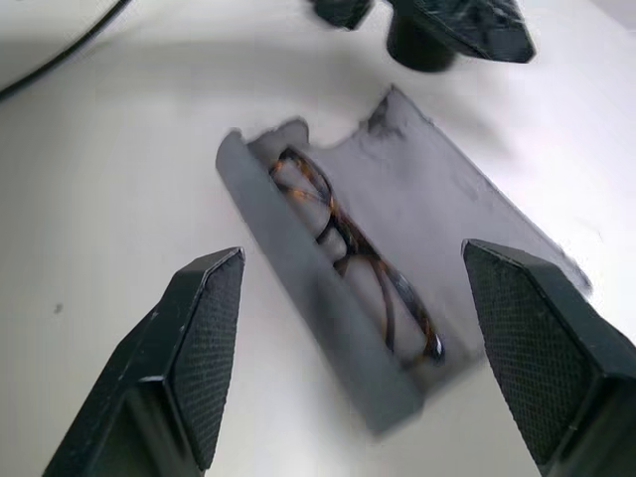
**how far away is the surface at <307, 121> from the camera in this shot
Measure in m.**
0.257

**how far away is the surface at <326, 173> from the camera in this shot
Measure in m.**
0.236

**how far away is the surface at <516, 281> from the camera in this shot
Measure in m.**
0.076

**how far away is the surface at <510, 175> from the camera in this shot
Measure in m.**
0.253

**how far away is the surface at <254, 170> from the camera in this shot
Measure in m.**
0.200

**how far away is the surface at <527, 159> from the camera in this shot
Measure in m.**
0.264

